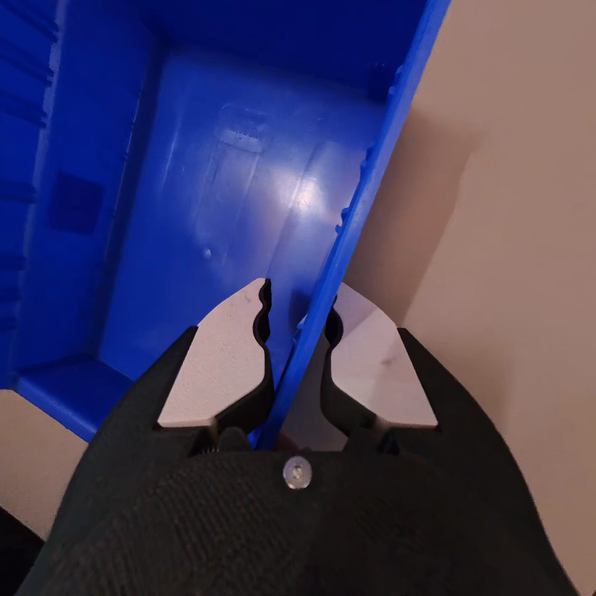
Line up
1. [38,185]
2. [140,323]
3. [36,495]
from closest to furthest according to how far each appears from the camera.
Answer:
[38,185], [140,323], [36,495]

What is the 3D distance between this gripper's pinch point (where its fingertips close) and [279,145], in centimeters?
9.8

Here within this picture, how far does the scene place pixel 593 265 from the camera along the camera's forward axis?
0.134 meters

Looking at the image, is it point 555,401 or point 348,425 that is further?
point 555,401

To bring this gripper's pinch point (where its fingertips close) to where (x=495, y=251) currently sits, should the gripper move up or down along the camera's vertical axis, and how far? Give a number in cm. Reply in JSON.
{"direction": "up", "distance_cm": 1.9}

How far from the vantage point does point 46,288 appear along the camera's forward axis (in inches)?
7.24

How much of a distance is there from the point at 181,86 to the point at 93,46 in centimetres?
5.0

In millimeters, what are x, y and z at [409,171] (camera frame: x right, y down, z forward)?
(67, -77, 152)

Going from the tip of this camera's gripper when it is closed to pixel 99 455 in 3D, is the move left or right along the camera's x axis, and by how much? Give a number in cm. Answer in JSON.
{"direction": "left", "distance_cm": 4.5}

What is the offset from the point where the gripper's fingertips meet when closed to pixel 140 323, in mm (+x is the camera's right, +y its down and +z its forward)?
(-132, 29, 65)

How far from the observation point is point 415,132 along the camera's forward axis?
0.148 m

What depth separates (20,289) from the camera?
17.1 centimetres

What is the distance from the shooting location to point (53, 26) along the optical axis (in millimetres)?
140

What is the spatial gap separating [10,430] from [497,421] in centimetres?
47.4

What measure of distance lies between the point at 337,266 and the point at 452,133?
13.0 centimetres

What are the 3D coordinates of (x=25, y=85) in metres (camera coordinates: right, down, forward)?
(-0.152, -0.119, 0.140)

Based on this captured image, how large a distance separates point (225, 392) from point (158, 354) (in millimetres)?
169

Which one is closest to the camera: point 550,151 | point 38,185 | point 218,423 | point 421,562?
point 421,562

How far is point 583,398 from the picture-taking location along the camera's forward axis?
0.468 ft

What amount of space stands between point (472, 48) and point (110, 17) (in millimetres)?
218

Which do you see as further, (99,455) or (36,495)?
(36,495)

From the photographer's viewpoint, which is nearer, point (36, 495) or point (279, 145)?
point (279, 145)

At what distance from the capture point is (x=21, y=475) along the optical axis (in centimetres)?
28.7

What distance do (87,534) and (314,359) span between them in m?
0.144

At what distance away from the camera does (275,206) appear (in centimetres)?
17.3

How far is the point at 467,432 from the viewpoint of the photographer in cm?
6.1

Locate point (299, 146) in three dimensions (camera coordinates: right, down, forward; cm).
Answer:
(0.1, -10.0, 16.5)
